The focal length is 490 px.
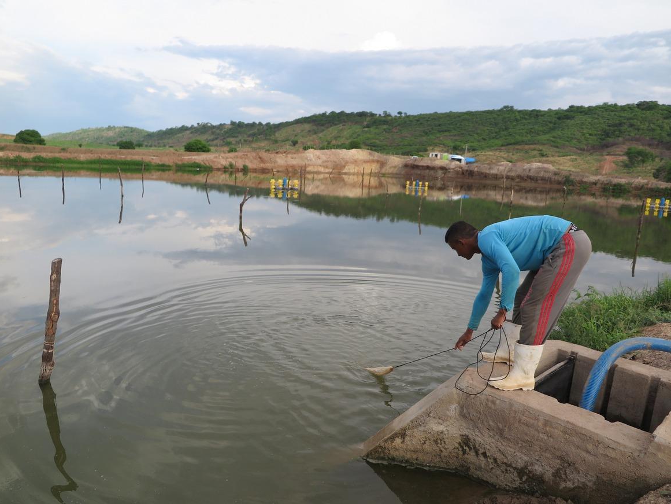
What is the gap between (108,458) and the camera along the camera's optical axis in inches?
172

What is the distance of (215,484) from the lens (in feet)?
13.5

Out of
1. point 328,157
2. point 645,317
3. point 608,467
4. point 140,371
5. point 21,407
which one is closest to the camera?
point 608,467

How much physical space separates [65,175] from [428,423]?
43534mm

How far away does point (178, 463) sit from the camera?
4.33 meters

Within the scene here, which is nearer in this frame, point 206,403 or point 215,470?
point 215,470

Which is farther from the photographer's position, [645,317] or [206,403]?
[645,317]

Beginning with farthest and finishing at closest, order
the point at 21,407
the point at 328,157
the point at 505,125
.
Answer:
the point at 505,125 > the point at 328,157 > the point at 21,407

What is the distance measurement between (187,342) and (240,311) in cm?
153

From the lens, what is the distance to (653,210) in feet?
111

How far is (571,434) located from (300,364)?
3557 mm

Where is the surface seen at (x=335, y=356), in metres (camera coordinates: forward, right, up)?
(6.71, 0.00, -1.41)

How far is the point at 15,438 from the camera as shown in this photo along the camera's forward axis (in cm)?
460

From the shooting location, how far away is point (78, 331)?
7.02 metres

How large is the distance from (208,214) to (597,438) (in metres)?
19.6

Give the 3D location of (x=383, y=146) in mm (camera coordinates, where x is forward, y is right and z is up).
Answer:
(76430, 7404, 16369)

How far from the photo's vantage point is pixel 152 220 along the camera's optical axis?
18587 mm

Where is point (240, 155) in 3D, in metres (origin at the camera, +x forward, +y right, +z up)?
(54.44, -10.57, 10.69)

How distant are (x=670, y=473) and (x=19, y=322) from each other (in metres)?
7.87

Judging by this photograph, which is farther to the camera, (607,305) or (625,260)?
(625,260)

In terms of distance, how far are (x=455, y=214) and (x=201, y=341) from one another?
2193cm

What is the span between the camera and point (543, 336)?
4016 millimetres

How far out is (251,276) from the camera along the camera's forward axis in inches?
423
